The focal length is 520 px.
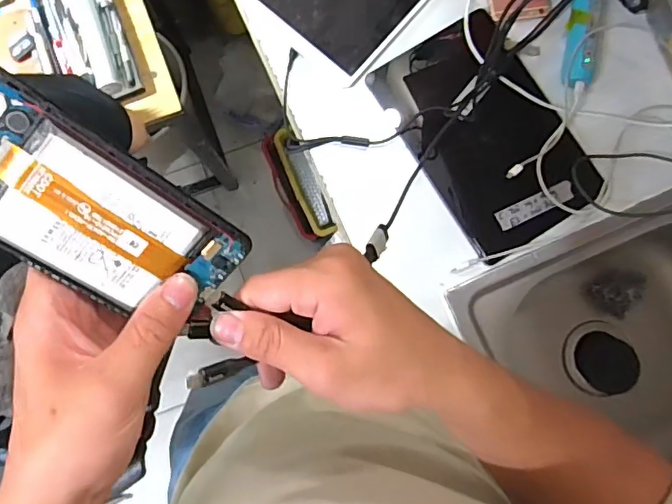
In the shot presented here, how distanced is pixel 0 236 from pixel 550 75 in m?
0.616

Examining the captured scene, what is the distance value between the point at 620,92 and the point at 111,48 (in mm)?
677

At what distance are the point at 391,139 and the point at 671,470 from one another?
41.9cm

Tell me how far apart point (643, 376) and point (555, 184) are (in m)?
0.339

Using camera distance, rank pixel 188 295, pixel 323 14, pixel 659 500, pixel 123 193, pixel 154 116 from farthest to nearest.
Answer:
pixel 154 116
pixel 323 14
pixel 659 500
pixel 188 295
pixel 123 193

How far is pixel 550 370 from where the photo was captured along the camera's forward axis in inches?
31.58

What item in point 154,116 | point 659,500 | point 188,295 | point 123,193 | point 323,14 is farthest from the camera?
point 154,116

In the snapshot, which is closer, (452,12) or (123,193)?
(123,193)

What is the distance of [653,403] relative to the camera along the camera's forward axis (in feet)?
2.545

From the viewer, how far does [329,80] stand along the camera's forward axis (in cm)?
63.3

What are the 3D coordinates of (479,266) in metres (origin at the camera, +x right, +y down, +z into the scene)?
(0.170, 0.013, 0.636)

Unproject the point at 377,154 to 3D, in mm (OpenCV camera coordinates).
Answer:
(50, -124, 638)

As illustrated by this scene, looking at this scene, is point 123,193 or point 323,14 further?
point 323,14

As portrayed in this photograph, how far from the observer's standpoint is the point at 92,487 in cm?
26.1

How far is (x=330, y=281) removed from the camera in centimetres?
26.1

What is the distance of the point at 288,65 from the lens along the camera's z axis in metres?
0.634

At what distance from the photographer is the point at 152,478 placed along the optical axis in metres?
0.718

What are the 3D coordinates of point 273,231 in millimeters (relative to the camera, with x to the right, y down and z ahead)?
(-174, -63, 1421)

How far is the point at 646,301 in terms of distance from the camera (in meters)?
0.777

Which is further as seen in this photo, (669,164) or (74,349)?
(669,164)

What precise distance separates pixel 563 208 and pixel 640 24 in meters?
0.247

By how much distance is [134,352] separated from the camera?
246 millimetres

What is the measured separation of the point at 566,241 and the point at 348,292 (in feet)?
1.513
